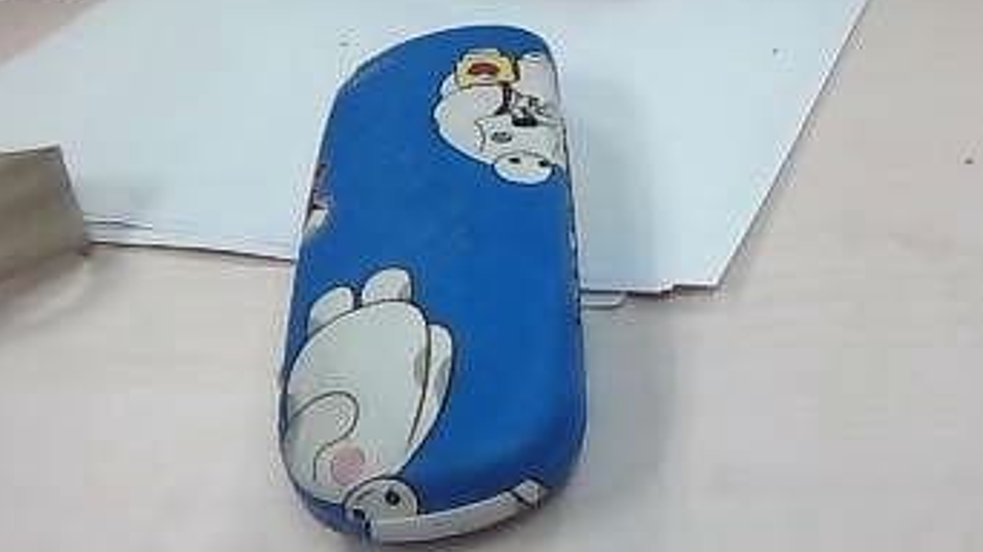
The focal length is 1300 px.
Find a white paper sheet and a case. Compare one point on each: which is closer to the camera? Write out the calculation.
White paper sheet: pixel (182, 96), depth ≈ 42.4 cm
Case: pixel (432, 352), depth ≈ 25.3 cm
Comparison: 25.3 < 42.4
Closer to the camera: case
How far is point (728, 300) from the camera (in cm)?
29.5
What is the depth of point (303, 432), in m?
0.25
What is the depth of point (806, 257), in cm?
30.1
